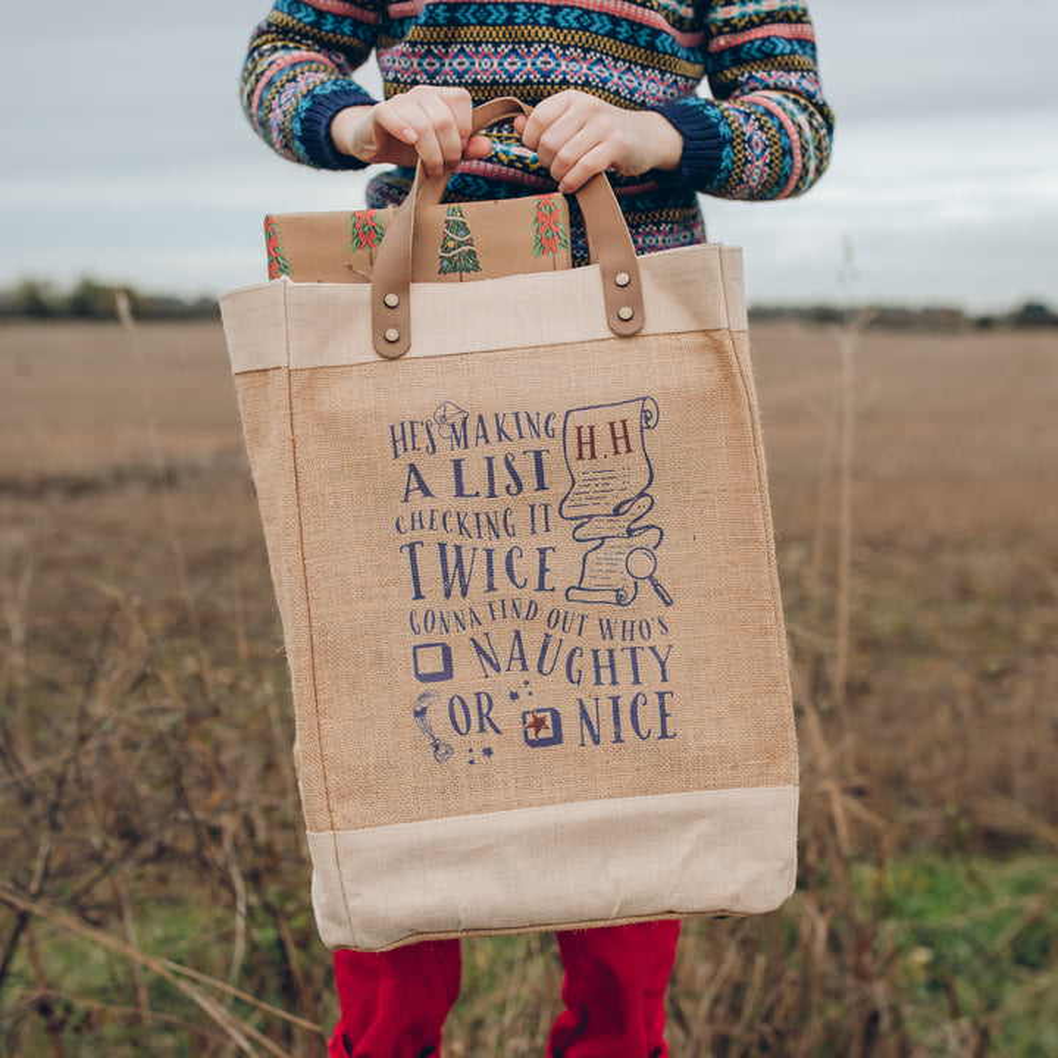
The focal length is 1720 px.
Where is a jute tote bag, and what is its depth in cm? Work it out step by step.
Location: (522, 589)
Opposite edges: (487, 108), (581, 925)
Size in the image = sqrt((581 - 487)**2 + (925 - 108)**2) = 822 px
True size ~ 59.0 cm
Distance = focal length * true size / size in the image = 1720 * 59.0 / 822 = 123.5 cm
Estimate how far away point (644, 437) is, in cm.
123.7
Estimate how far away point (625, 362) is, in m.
1.245
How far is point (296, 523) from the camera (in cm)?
123.1
